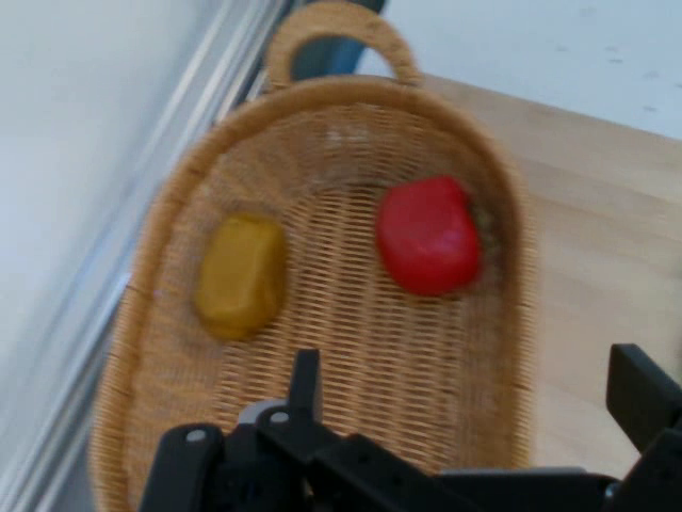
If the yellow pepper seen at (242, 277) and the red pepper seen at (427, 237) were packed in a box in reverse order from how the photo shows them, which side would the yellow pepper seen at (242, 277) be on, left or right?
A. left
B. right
B
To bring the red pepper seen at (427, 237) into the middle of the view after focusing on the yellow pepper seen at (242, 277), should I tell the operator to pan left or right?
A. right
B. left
A
